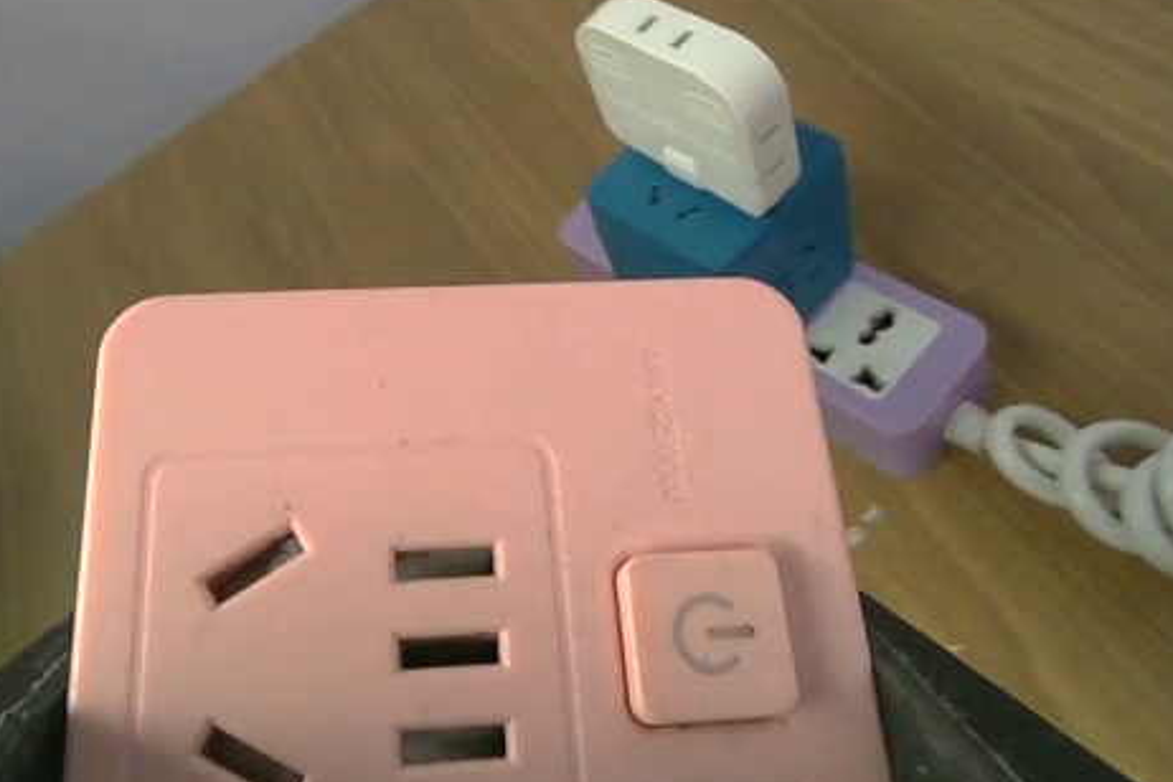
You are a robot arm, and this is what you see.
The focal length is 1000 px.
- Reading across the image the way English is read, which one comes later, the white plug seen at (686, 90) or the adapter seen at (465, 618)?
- The white plug.
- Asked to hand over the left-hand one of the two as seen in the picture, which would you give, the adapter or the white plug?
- The adapter.
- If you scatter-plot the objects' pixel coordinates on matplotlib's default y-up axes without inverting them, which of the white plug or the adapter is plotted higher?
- The adapter.
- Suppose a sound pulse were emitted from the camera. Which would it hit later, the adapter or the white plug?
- The white plug.
